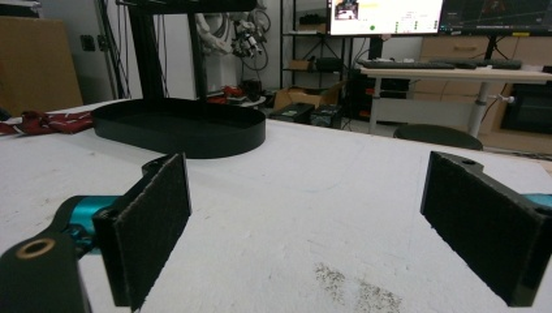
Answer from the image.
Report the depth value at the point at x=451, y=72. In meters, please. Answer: It's 1.29 meters away.
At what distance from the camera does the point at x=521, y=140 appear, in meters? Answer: Looks like 2.10 meters.
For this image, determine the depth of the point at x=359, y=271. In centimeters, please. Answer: Depth: 17 centimeters.
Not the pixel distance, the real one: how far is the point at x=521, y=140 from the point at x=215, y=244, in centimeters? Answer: About 268 centimeters apart.
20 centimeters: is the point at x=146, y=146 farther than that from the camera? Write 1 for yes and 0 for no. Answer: 1
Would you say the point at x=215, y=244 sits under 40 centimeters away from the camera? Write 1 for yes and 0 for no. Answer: 1
